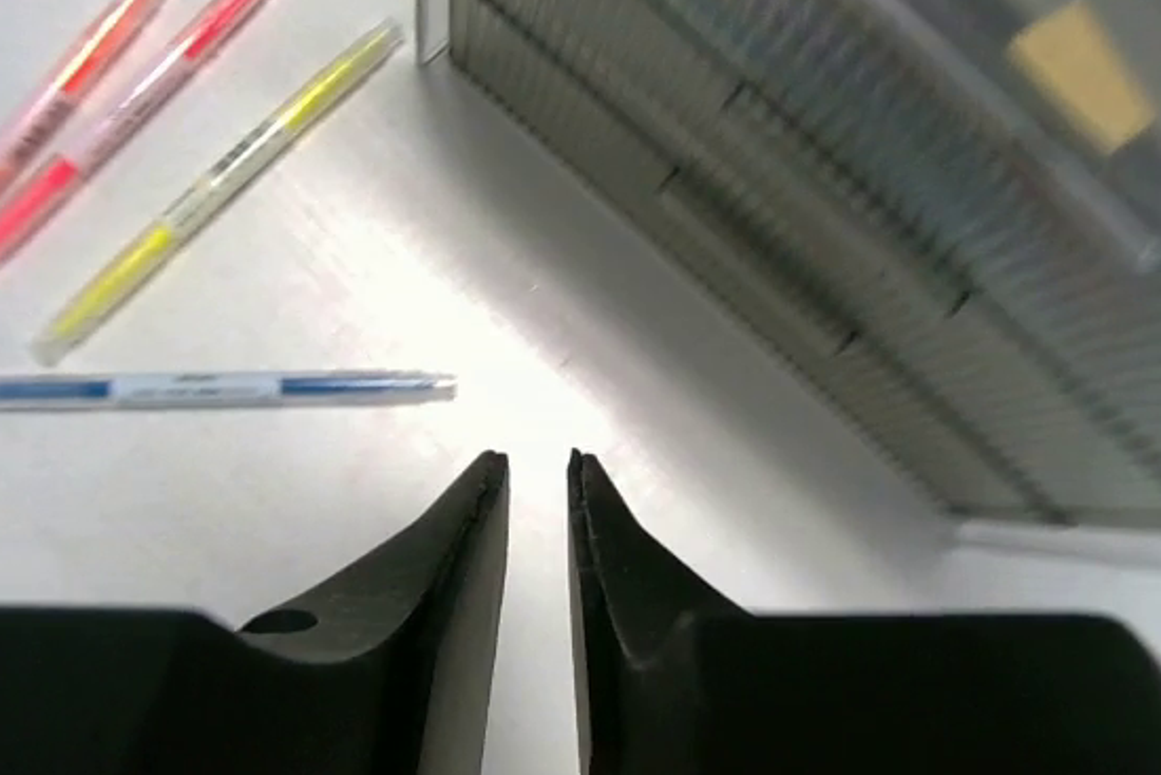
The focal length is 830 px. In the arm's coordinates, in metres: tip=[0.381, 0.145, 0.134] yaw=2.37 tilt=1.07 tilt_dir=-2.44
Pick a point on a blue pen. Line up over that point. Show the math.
Blue pen: pixel (45, 391)
Going straight down, the gripper lands at: (484, 497)
Offset right in the picture ~ -0.133 m
Offset up in the picture ~ 0.029 m
Picture right, in the arm's axes = (cos(yaw), sin(yaw)) = (cos(2.37), sin(2.37)) = (-0.717, 0.697)
Picture up, in the arm's axes = (-sin(yaw), cos(yaw)) = (-0.697, -0.717)
Move = offset right * picture right + offset up * picture up = -0.133 * (-0.717, 0.697) + 0.029 * (-0.697, -0.717) = (0.075, -0.113) m
Target = tip + move = (0.381, 0.145) + (0.075, -0.113) = (0.456, 0.032) m
Distance to move = sqrt(0.075**2 + (-0.113)**2) = 0.136 m
Lined up already (within 0.02 m)? 0.136 >= 0.02, so no
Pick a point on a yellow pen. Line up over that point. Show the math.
Yellow pen: pixel (330, 85)
Going straight down, the gripper lands at: (484, 497)
Offset right in the picture ~ -0.055 m
Offset up in the picture ~ 0.133 m
Picture right, in the arm's axes = (cos(yaw), sin(yaw)) = (cos(2.37), sin(2.37)) = (-0.717, 0.697)
Picture up, in the arm's axes = (-sin(yaw), cos(yaw)) = (-0.697, -0.717)
Move = offset right * picture right + offset up * picture up = -0.055 * (-0.717, 0.697) + 0.133 * (-0.697, -0.717) = (-0.053, -0.134) m
Target = tip + move = (0.381, 0.145) + (-0.053, -0.134) = (0.328, 0.011) m
Distance to move = sqrt((-0.053)**2 + (-0.134)**2) = 0.144 m
Lined up already (within 0.02 m)? 0.144 >= 0.02, so no
